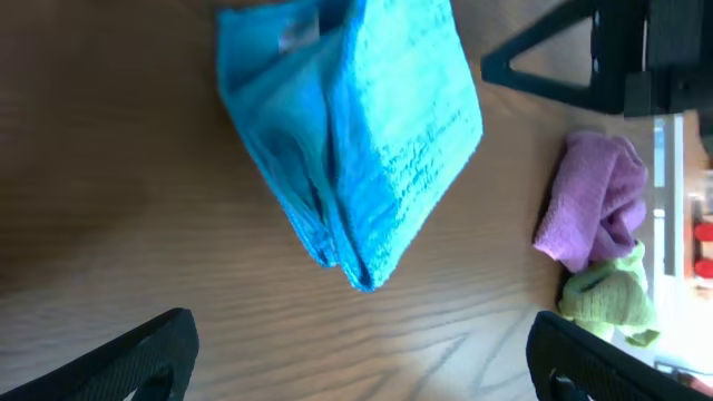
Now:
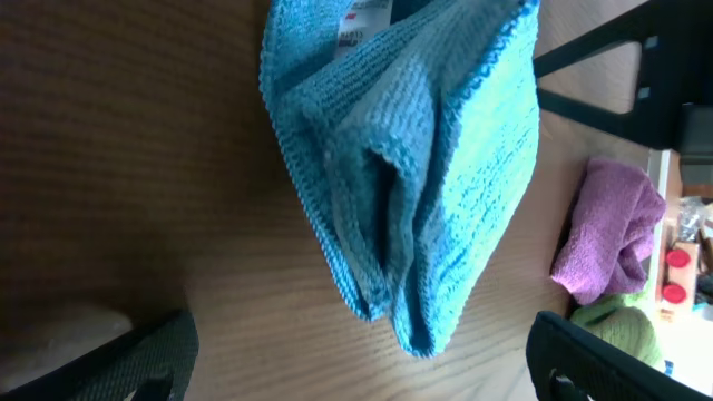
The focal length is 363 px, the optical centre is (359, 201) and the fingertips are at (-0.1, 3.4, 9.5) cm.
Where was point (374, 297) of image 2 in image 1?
[315, 238]
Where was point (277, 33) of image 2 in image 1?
[227, 53]
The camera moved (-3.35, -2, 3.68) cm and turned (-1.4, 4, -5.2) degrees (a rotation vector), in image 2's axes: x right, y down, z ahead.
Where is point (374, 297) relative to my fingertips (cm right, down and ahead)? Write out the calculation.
Same point in image 1: (315, 238)
Lens distortion: small
With the camera's turn undone = (315, 238) rotated by (1.4, -4, 5.2) degrees = (286, 224)
Parallax in x = 286 - 374 = -88 px
Pixels from centre = 286 - 359 = -73 px
Depth = (focal length * move right - pixels from centre * move ahead) / parallax = (363 * (-3.35) - (-73) * 3.68) / (-88) = (-1216.05 - (-268.64)) / (-88) = -947.41 / (-88) = 10.8 cm
Right of the camera = (x - centre x) * depth / focal length = (374 - 359) * 10.8 / 363 = 0.4 cm
Down from the camera = (y - centre y) * depth / focal length = (297 - 201) * 10.8 / 363 = 2.9 cm
Offset = (right, down, depth) - fingertips = (0.4, 2.9, 10.8) - (-0.1, 3.4, 9.5) = (0.5, -0.5, 1.3) cm
Between the fingers? maybe
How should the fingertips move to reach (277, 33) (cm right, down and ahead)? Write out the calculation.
Same point in image 1: (227, 53)
Lens distortion: small
With the camera's turn undone = (227, 53) rotated by (1.4, -4, 5.2) degrees = (211, 25)
Parallax in x = 211 - 277 = -66 px
Pixels from centre = 211 - 359 = -148 px
Depth = (focal length * move right - pixels from centre * move ahead) / parallax = (363 * (-3.35) - (-148) * 3.68) / (-66) = (-1216.05 - (-544.64)) / (-66) = -671.41 / (-66) = 10.2 cm
Right of the camera = (x - centre x) * depth / focal length = (277 - 359) * 10.2 / 363 = -2.3 cm
Down from the camera = (y - centre y) * depth / focal length = (33 - 201) * 10.2 / 363 = -4.7 cm
Offset = (right, down, depth) - fingertips = (-2.3, -4.7, 10.2) - (-0.1, 3.4, 9.5) = (-2.2, -8.1, 0.7) cm
Between the fingers? no
